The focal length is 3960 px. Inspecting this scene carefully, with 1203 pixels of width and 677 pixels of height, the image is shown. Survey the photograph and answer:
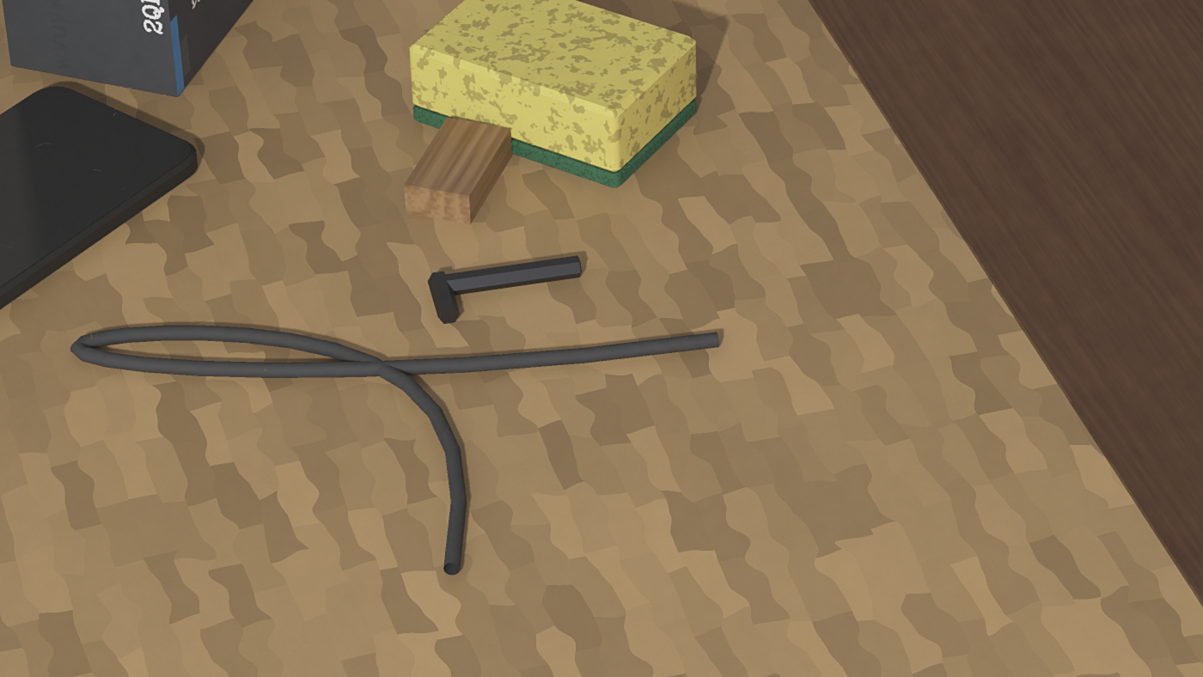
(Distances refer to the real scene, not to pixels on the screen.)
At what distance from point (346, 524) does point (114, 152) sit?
0.21m

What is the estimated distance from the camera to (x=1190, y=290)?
8.879ft

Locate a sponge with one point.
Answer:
(558,82)

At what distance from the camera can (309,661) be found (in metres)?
1.18

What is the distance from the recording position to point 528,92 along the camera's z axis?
136.8cm

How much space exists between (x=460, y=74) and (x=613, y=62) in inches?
2.11

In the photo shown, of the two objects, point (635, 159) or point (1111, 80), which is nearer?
point (635, 159)

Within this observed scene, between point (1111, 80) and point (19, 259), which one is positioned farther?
point (1111, 80)

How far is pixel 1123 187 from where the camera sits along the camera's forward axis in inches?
110.39

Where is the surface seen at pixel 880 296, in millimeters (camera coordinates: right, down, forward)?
(93, -14, 1320)

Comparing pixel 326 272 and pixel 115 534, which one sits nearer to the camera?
pixel 115 534

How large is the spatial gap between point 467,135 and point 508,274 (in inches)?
2.96

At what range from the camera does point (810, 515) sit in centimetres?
123.2

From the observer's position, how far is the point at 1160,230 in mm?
2762

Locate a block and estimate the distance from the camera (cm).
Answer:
(458, 170), 136.3 cm

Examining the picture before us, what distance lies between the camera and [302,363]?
4.232 feet

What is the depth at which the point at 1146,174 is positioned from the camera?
2.82 metres

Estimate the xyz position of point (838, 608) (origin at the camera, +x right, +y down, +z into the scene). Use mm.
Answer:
(72, 82, 1197)

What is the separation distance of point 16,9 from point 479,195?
0.631ft
